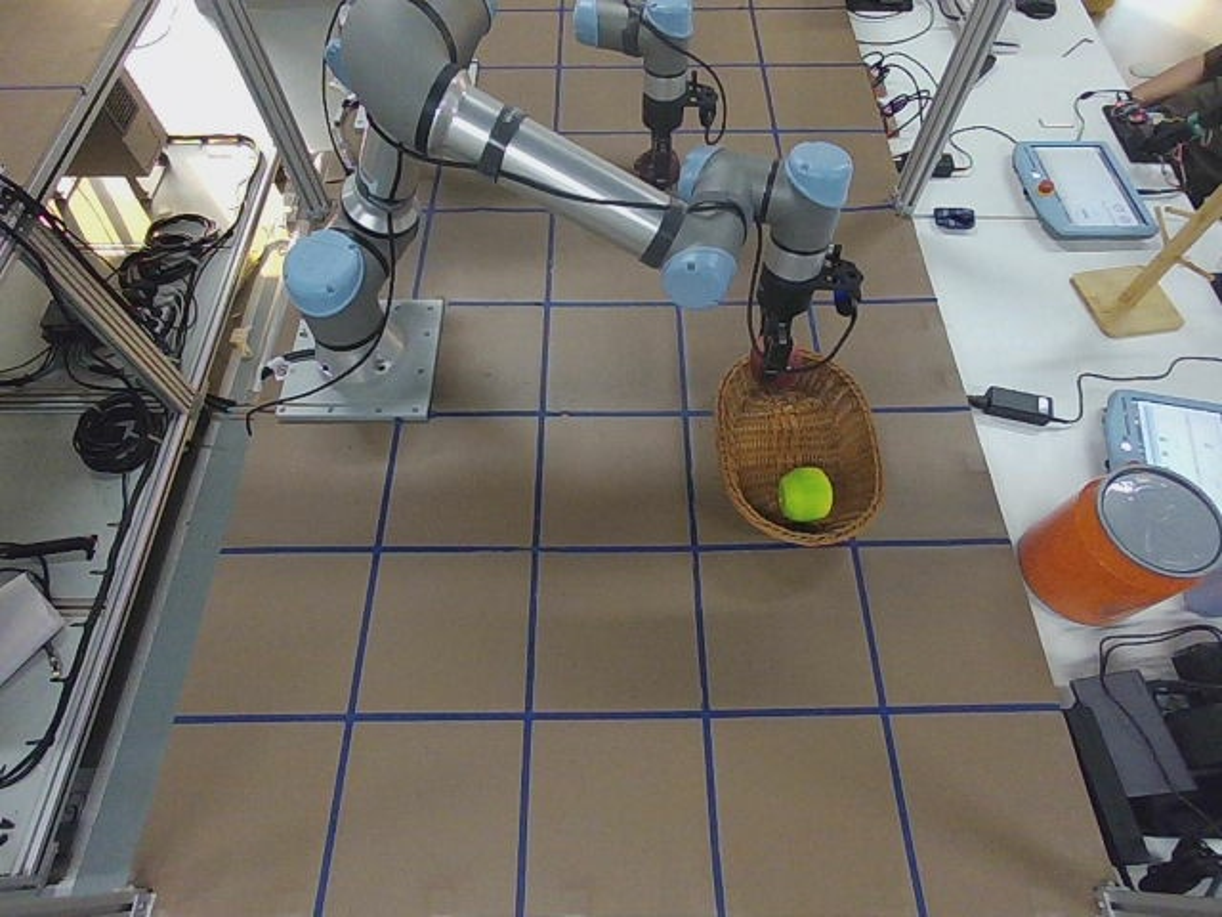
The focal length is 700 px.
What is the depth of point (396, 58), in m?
0.693
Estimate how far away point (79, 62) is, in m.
1.636
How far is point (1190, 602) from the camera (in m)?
1.073
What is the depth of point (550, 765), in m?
0.917
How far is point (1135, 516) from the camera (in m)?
0.939
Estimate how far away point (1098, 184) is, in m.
1.521
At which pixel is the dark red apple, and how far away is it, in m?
(659, 169), 1.263 m
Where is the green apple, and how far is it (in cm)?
(806, 493), 100.5 cm
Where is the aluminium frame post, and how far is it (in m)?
(978, 41), 1.101 m
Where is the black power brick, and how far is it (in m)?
(997, 400), 1.264 m
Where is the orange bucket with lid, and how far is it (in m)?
(1125, 541), 0.922 m
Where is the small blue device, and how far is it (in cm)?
(944, 216), 149.3 cm
